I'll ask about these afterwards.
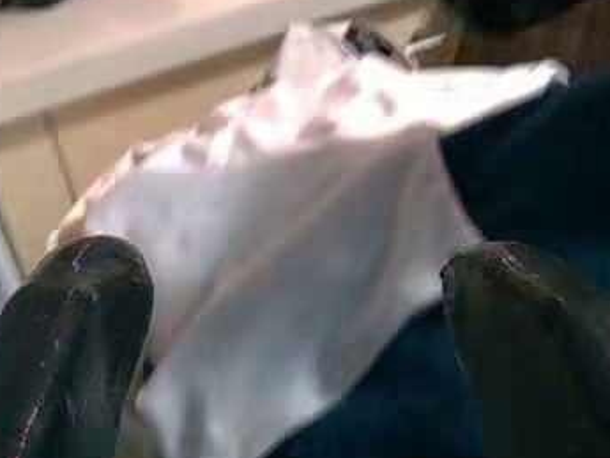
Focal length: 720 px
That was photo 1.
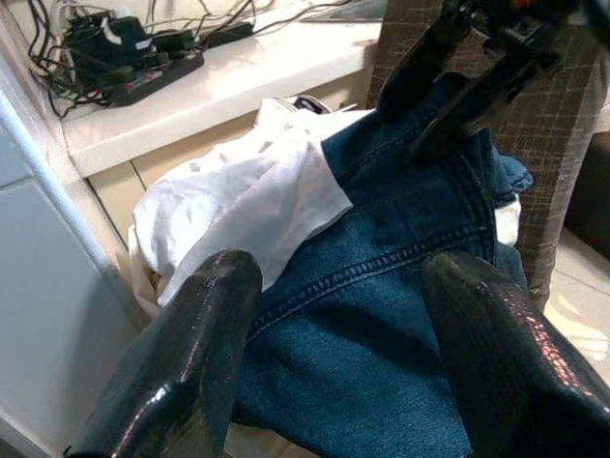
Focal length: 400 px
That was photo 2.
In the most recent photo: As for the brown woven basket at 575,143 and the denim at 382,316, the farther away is the brown woven basket.
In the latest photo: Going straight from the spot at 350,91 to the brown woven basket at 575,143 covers 36.3 centimetres.
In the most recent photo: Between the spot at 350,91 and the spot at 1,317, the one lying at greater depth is the spot at 350,91.
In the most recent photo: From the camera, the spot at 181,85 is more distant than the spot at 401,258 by 44.2 centimetres.
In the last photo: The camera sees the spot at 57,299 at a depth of 31.1 centimetres.
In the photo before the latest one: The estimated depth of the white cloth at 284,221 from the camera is 29.7 centimetres.
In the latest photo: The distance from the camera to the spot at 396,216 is 22.9 centimetres.
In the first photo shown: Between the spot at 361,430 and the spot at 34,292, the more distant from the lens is the spot at 361,430.
